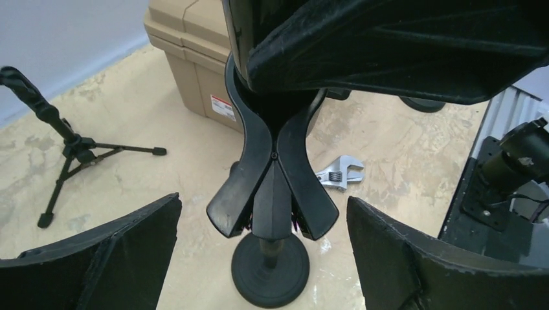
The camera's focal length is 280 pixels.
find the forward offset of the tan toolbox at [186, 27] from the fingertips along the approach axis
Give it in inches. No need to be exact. 11 in
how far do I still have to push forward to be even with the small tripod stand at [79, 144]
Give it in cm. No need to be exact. 20 cm
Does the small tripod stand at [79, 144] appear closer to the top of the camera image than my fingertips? yes
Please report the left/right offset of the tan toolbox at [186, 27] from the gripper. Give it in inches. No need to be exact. left: 4 in
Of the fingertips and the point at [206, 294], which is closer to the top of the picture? the fingertips
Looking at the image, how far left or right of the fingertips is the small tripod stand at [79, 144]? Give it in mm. left: 281 mm
